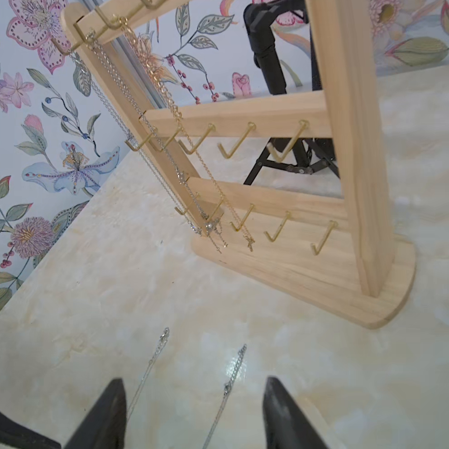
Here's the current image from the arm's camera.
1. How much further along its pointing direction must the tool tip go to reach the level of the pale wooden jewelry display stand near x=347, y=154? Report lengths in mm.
Something like 110 mm.
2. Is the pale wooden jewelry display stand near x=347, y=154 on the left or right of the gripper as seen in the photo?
Looks like right.
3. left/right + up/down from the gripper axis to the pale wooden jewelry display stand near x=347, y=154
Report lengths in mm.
Move 86 mm right and 45 mm up.
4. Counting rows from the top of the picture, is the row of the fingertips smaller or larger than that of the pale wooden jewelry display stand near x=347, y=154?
The row number is larger for the fingertips.
